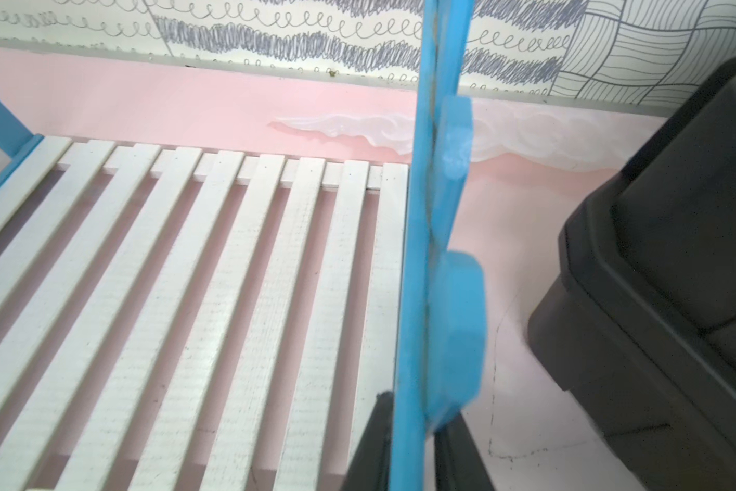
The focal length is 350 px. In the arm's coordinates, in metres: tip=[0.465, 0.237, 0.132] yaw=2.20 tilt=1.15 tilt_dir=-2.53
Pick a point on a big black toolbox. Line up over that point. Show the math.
Big black toolbox: at (722, 322)
Going straight down, the gripper lands at: (404, 455)
Error right in the image: about 0.088 m
Error up in the image: about 0.020 m
Image right, in the arm's axes = (cos(yaw), sin(yaw)) = (cos(2.20), sin(2.20)) = (-0.589, 0.808)
Image up, in the arm's axes = (-sin(yaw), cos(yaw)) = (-0.808, -0.589)
Move = error right * image right + error up * image up = 0.088 * (-0.589, 0.808) + 0.020 * (-0.808, -0.589) = (-0.068, 0.059) m
New position = tip + move = (0.465, 0.237) + (-0.068, 0.059) = (0.397, 0.296) m
Distance to move = sqrt((-0.068)^2 + 0.059^2) = 0.090 m
Lined up to begin with (within 0.02 m)? 0.090 >= 0.02, so no
